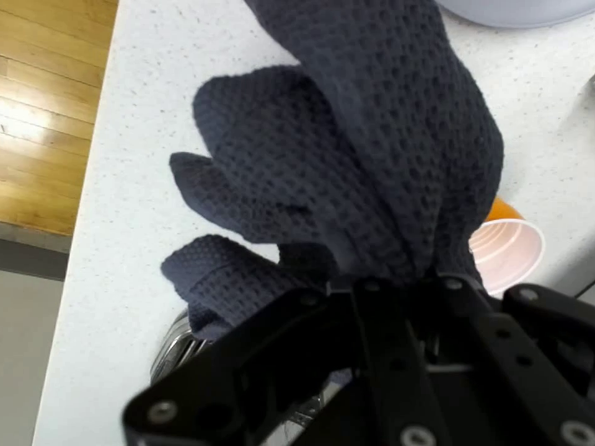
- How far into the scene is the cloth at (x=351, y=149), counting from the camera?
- 0.132 m, roughly.
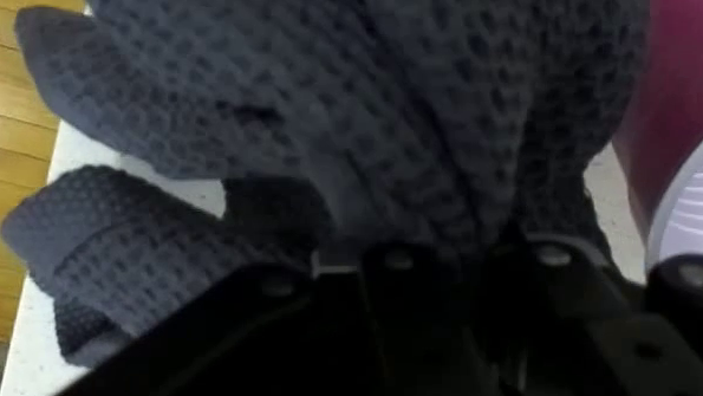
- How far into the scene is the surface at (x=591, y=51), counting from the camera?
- 0.145 m, roughly.
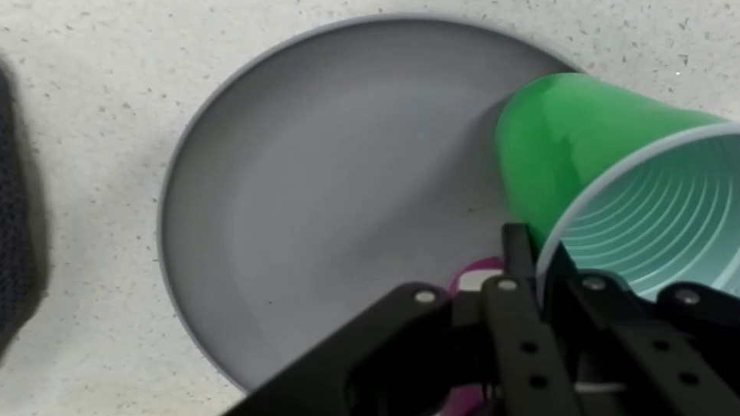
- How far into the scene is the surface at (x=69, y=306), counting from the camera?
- 0.347 m, roughly.
